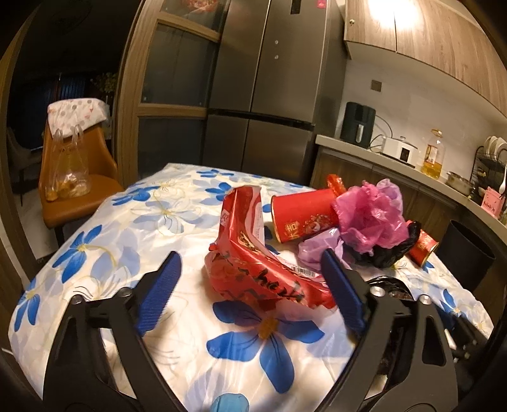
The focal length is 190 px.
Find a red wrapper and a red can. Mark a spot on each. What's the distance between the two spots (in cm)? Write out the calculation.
Red wrapper: at (243, 271), depth ~ 12.2 cm
Red can: at (300, 215), depth ~ 23.7 cm
Gap across the image ~ 7.2 cm
Depth gap = 23.7 - 12.2 = 11.5 cm
Distance = sqrt(gap across the image**2 + depth gap**2) = sqrt(7.2**2 + 11.5**2) = 13.6 cm
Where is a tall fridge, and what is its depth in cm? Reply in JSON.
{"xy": [277, 89], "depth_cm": 87.3}
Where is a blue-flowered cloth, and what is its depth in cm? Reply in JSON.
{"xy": [210, 346], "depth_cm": 11.2}
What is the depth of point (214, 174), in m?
0.50
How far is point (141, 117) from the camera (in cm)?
86.2
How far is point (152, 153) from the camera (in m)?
1.03
